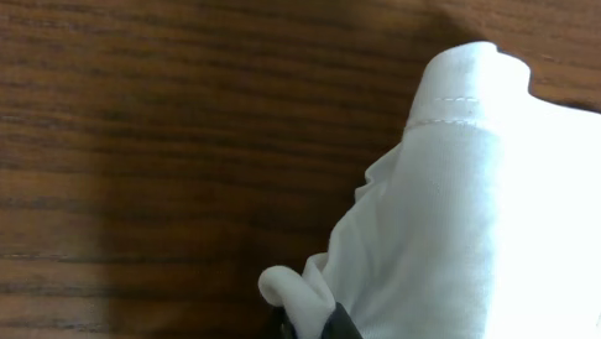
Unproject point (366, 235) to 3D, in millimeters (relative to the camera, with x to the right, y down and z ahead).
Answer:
(19, 19, 115)

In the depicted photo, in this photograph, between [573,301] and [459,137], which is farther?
[573,301]

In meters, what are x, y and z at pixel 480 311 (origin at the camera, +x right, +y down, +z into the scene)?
(0.047, 0.037, 0.103)

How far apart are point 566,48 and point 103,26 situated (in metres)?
0.14

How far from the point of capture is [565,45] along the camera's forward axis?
131 mm

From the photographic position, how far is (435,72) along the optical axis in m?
0.12

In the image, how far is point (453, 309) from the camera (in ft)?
0.34

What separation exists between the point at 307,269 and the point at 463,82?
69 millimetres

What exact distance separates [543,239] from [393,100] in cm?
6.9

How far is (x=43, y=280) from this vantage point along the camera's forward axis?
10.2 cm

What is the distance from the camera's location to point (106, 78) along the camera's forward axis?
10.5 cm

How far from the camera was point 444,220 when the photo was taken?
0.11 m

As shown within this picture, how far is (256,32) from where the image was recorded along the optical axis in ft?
0.37

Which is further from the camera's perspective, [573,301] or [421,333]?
[573,301]

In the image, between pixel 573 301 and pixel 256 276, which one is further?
pixel 573 301

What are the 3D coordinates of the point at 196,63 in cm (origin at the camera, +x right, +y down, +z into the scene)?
(-2.8, -2.8, 10.9)

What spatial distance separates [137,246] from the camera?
10.6cm

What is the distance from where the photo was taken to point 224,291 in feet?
0.36

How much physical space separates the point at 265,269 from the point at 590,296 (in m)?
0.11

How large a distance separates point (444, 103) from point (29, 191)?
0.369 feet

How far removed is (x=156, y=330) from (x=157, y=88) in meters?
0.06
